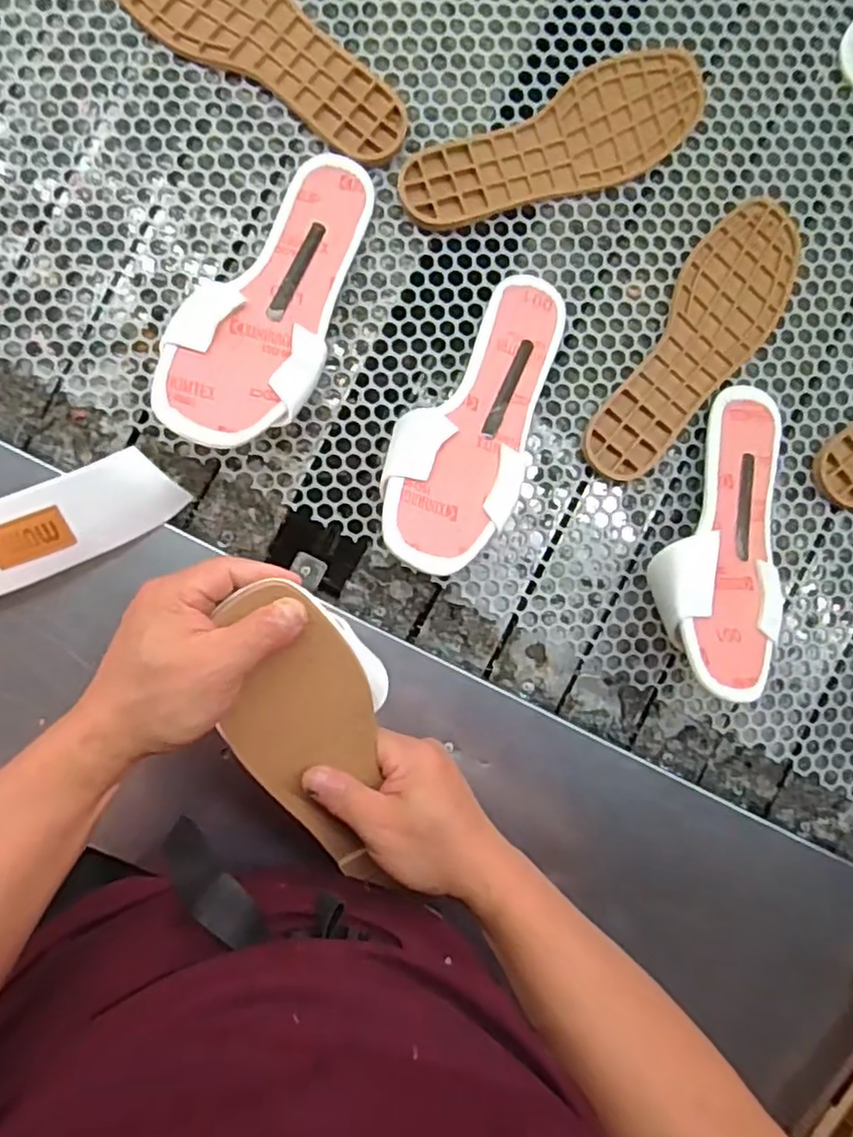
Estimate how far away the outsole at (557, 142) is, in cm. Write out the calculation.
Opposite edges: (413, 218), (701, 74)
Real size: about 25.4 cm
Apparent size = sqrt((701 - 413)^2 + (218 - 74)^2) = 322 px
Focal length: about 660 px
Depth = focal length * real size / apparent size = 660 * 25.4 / 322 = 52.1 cm
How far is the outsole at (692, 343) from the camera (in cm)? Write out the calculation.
Opposite edges: (778, 204), (612, 480)
Real size: about 26.1 cm
Apparent size = sqrt((778 - 612)^2 + (480 - 204)^2) = 322 px
Depth = focal length * real size / apparent size = 660 * 26.1 / 322 = 53.5 cm
